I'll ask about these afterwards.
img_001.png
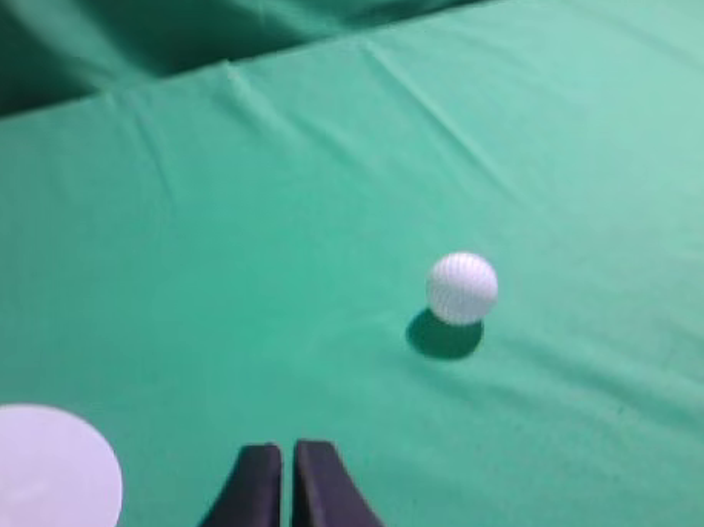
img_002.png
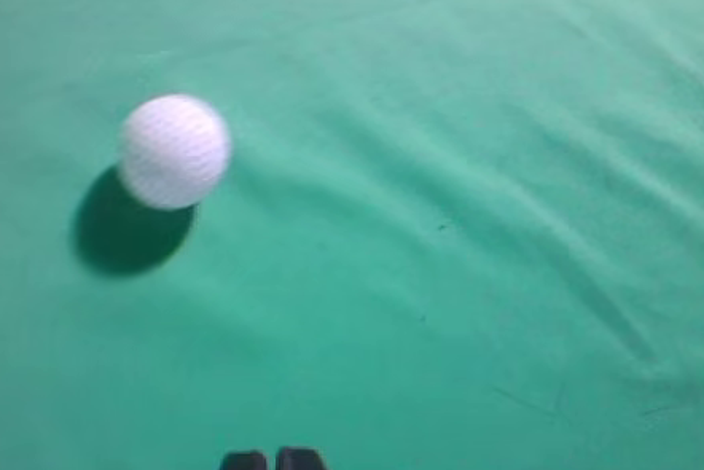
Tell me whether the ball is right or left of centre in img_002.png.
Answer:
left
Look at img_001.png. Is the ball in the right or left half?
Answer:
right
